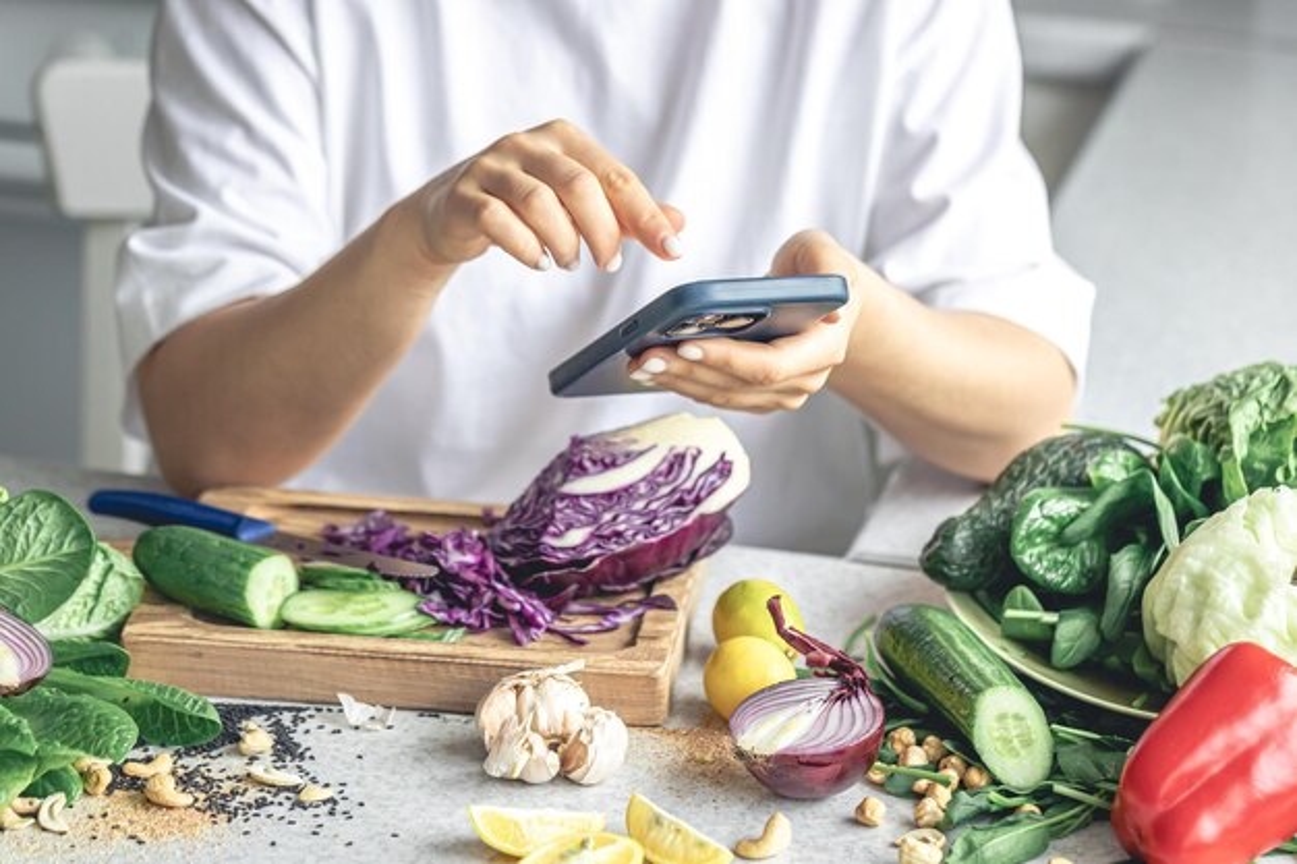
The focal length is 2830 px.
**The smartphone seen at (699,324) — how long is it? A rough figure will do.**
16 centimetres

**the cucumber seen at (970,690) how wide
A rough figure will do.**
4 centimetres

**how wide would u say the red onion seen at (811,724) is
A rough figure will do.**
8 centimetres

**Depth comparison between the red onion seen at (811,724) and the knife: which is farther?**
The knife

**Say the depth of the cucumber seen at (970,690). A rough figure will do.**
141 centimetres

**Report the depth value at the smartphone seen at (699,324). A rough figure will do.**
144 centimetres

